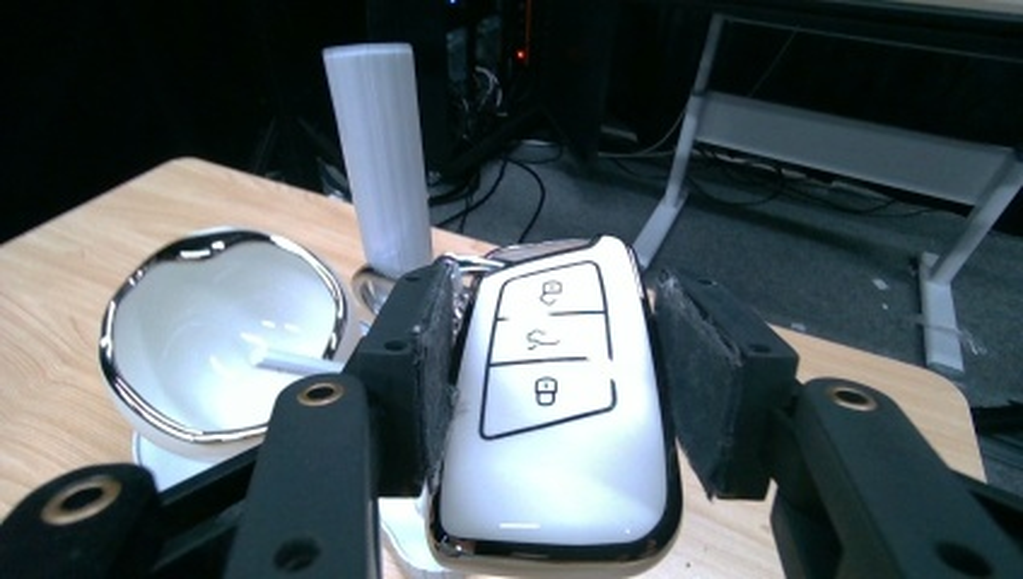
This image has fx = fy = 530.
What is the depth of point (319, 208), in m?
0.54
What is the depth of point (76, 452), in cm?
33.4
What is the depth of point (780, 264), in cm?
151.6
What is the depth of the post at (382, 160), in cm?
13.1
